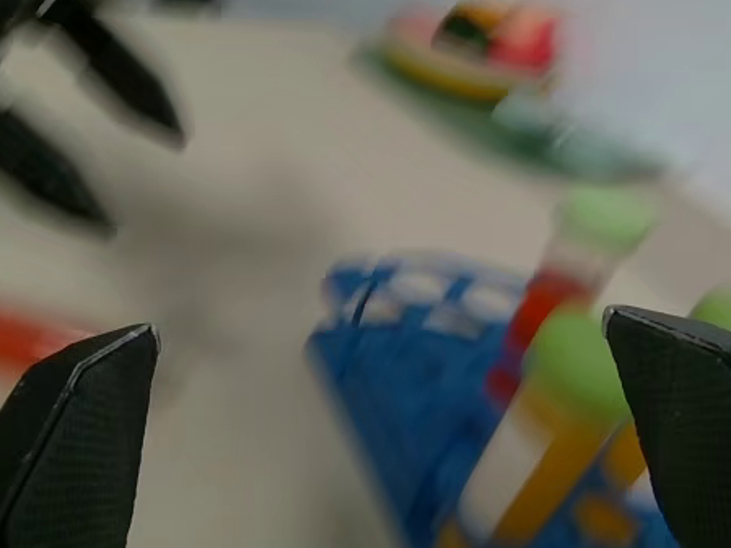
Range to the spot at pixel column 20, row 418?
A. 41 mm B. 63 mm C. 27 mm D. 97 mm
B.
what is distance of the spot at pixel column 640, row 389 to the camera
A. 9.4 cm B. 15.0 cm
A.
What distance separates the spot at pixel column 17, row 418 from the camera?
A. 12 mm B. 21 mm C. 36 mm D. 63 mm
D.
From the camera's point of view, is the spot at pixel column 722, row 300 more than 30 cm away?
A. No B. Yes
A.
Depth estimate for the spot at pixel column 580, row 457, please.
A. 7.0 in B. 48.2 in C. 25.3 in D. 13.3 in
A.
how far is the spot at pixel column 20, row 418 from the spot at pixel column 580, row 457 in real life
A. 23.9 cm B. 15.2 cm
B.
